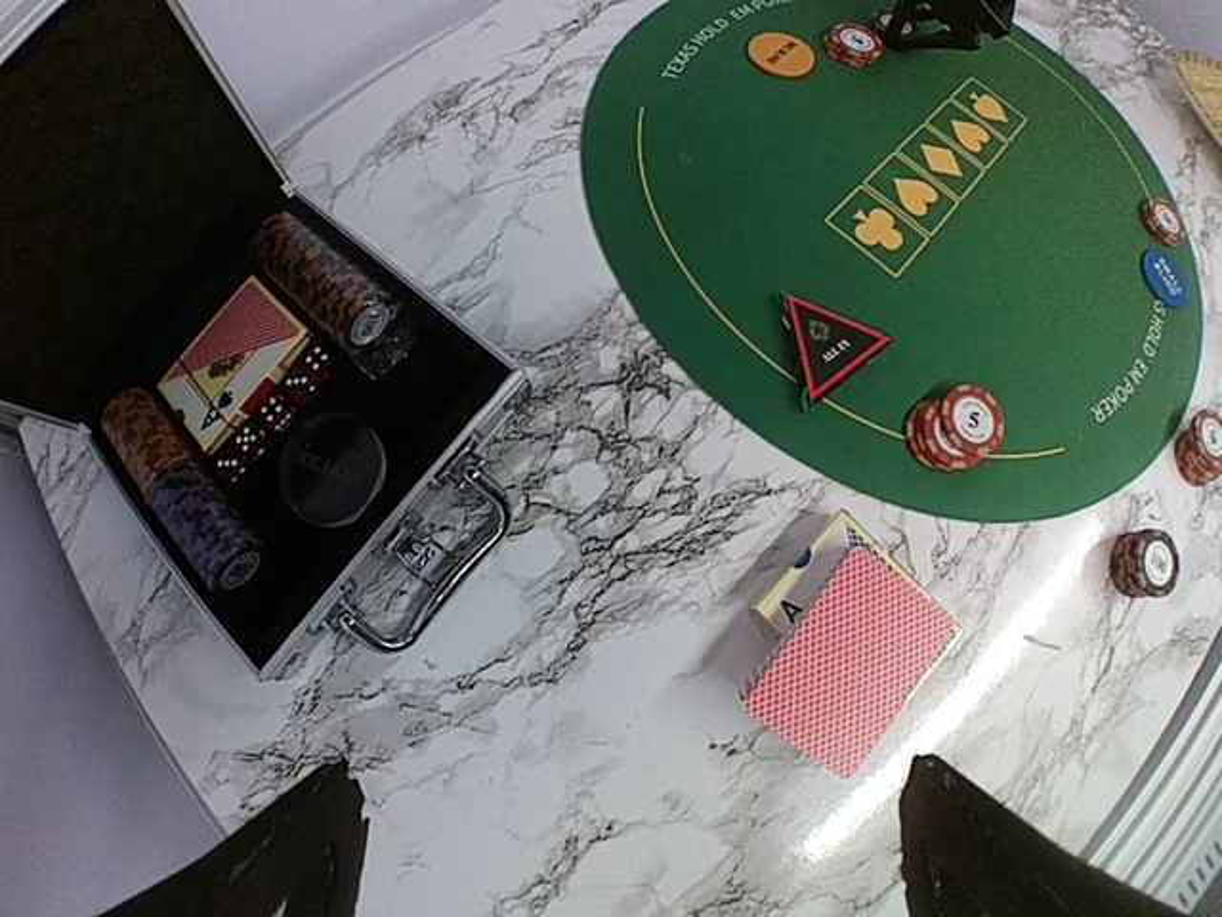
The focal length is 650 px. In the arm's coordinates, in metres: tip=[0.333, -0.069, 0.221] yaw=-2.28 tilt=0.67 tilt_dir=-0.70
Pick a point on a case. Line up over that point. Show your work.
Case: at (142, 180)
Going straight down, the gripper lands at: (632, 686)
Offset right in the image ≈ -0.235 m
Offset up in the image ≈ 0.225 m
Image right, in the arm's axes = (cos(yaw), sin(yaw)) = (cos(-2.28), sin(-2.28)) = (-0.651, -0.759)
Image up, in the arm's axes = (-sin(yaw), cos(yaw)) = (0.759, -0.651)
Move = offset right × image right + offset up × image up = -0.235 × (-0.651, -0.759) + 0.225 × (0.759, -0.651) = (0.324, 0.032) m
Goal = tip + move = (0.333, -0.069) + (0.324, 0.032) = (0.657, -0.037) m
Distance to move = √(0.324² + 0.032²) = 0.326 m
Lined up already (within 0.02 m)? 0.326 ≥ 0.02, so no
